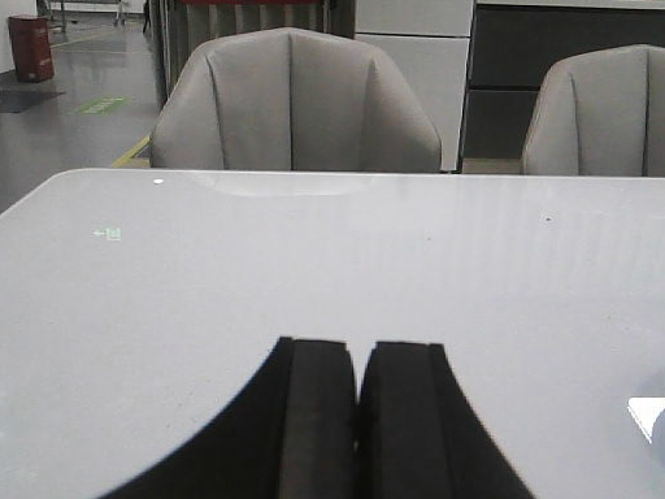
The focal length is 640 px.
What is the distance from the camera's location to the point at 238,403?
0.09m

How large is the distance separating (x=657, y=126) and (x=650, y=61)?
116 mm

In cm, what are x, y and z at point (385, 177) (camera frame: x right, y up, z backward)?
(7.4, 10.1, -88.8)

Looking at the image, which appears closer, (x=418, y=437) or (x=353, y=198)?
(x=418, y=437)

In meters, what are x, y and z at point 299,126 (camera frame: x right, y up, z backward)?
(-0.061, 0.228, -1.183)

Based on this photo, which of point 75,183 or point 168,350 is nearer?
point 168,350

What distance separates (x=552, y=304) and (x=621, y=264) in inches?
5.13

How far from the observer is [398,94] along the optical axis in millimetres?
1124

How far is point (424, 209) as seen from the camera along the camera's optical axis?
76.6 cm

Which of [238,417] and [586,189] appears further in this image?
[586,189]

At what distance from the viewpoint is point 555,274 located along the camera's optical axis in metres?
0.60

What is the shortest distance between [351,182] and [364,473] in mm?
788

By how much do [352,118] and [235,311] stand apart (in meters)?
0.70

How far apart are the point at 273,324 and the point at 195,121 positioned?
0.65 m

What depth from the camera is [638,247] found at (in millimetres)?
665

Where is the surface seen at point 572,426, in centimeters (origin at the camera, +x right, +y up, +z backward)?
(15.0, -11.1, -39.4)

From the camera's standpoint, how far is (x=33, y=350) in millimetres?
471

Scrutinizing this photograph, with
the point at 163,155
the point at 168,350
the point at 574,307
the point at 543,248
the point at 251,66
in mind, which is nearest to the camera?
the point at 168,350

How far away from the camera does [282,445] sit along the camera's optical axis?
8.4 centimetres

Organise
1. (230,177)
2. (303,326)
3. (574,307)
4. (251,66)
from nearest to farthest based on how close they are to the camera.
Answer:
(303,326) < (574,307) < (230,177) < (251,66)

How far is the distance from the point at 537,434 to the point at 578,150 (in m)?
0.79

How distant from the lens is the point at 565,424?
397mm

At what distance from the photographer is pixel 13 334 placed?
49.2 centimetres
